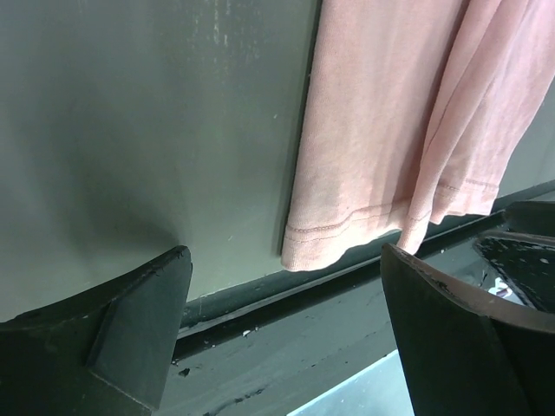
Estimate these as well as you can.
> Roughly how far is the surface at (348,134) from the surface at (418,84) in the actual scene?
Around 5.2 centimetres
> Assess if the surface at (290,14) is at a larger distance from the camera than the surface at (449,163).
No
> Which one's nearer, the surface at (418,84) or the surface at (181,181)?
The surface at (181,181)
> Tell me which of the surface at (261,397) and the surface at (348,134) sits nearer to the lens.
The surface at (348,134)
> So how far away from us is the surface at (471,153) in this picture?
Around 20.8 centimetres
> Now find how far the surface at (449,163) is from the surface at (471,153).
Around 1.5 centimetres
